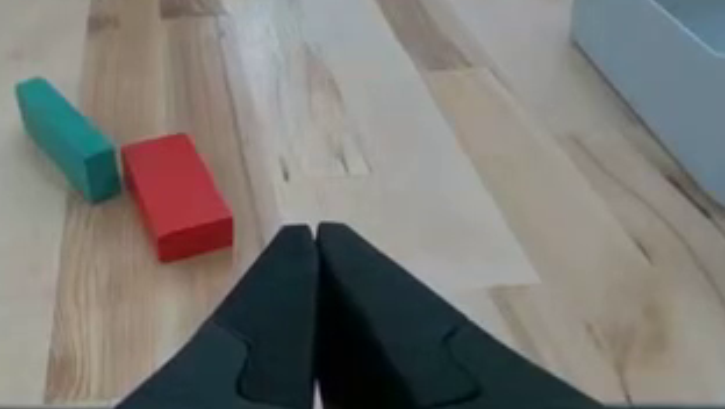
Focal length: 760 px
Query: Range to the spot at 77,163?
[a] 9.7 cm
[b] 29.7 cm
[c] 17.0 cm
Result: b
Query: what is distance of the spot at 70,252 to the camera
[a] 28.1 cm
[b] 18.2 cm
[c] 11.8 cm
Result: a
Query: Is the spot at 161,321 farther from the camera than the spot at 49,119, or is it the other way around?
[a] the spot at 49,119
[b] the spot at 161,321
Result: a
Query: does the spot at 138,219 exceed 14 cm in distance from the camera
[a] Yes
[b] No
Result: a
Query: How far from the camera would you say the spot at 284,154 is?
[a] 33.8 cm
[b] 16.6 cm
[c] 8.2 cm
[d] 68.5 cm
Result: a
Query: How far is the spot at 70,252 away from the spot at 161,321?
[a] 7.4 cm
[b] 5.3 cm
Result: b
